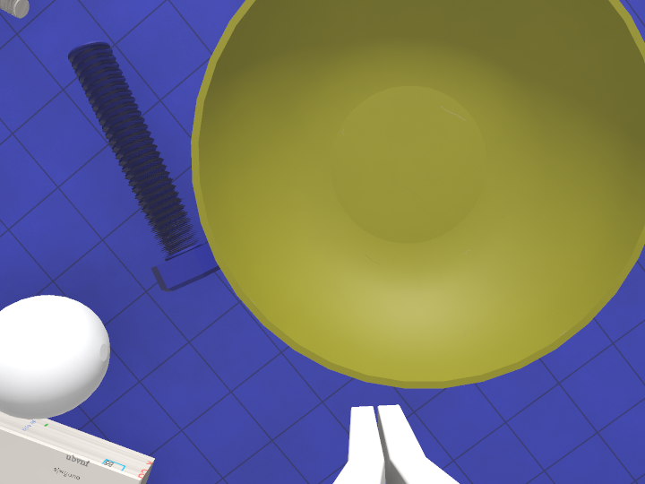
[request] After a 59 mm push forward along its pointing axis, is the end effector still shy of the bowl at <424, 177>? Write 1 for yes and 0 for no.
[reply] 1
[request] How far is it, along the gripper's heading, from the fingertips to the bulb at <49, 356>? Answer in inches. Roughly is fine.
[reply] About 3 in, forward only.
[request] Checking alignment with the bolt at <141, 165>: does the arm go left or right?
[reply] Left, that's it.
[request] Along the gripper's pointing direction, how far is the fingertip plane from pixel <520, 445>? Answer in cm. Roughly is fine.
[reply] Pixel <520, 445> is 12 cm ahead.
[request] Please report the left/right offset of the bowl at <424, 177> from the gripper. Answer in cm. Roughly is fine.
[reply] Probably 3 cm right.
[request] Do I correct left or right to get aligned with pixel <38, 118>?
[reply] Left for pixel <38, 118>.
